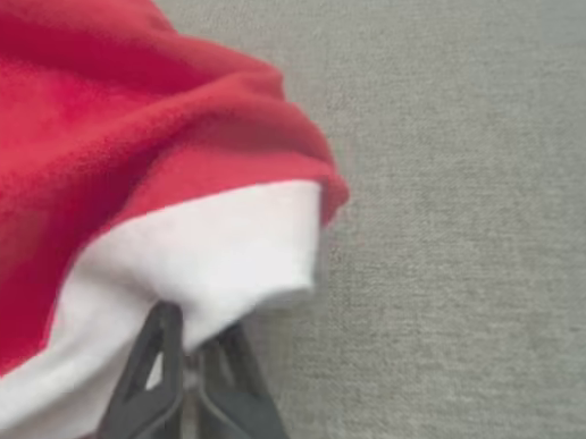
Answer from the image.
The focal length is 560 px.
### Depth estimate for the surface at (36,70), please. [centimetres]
roughly 10.6 cm

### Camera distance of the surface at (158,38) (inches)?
roughly 4.1 in

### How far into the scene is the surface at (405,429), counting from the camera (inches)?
roughly 4.3 in

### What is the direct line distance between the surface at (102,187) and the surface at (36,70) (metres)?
roughly 0.029 m

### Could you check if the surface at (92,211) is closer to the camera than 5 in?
yep

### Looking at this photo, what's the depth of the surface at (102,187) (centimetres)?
roughly 9.9 cm

